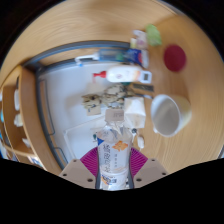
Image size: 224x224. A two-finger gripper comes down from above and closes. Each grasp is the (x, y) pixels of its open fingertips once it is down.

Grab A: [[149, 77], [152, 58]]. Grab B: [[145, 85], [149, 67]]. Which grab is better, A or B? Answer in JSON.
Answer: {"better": "B", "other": "finger_hits_object"}

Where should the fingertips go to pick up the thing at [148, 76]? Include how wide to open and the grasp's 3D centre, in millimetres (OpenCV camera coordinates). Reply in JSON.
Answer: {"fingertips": [[146, 87], [148, 65]], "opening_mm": 84, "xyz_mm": [126, -124, 277]}

